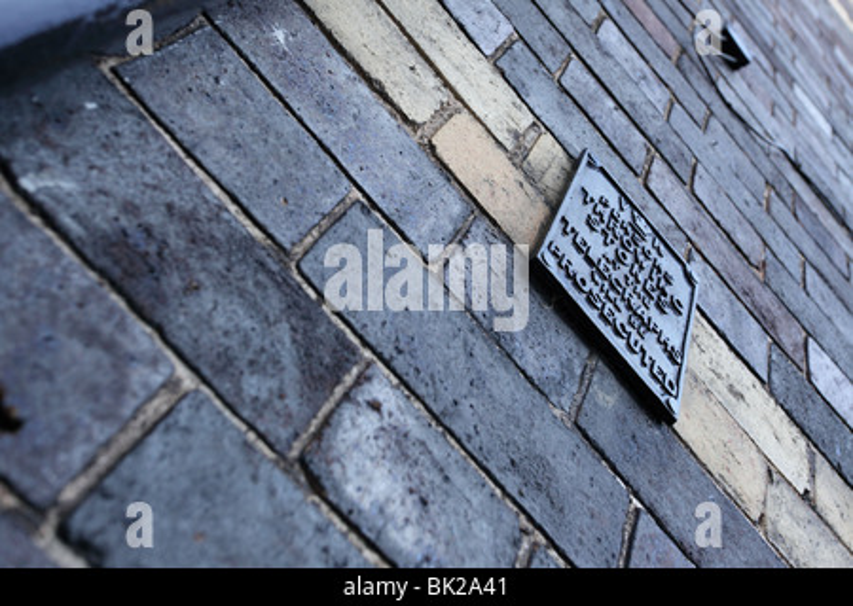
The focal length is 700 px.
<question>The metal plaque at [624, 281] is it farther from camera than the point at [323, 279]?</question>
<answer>Yes.</answer>
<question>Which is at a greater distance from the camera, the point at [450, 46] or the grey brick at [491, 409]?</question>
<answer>The point at [450, 46].</answer>
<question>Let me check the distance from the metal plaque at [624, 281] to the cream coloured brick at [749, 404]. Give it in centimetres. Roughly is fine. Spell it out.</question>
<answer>Fourteen centimetres.</answer>
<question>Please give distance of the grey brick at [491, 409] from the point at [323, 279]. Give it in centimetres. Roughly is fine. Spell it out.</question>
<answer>Eleven centimetres.</answer>
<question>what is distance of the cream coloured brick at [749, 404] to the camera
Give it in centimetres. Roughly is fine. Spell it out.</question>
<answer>Forty-nine centimetres.</answer>
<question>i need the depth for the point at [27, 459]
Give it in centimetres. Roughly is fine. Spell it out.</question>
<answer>Twenty-five centimetres.</answer>
